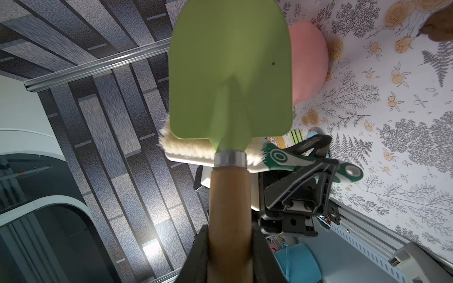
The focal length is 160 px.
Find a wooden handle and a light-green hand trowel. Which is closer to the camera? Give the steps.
Wooden handle: pixel (230, 264), depth ≈ 6.7 cm
Light-green hand trowel: pixel (230, 63), depth ≈ 9.0 cm
Compare the depths: 6.7 < 9.0
Answer: wooden handle
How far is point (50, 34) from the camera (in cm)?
49.6
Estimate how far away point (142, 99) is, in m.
0.749
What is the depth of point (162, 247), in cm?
81.8
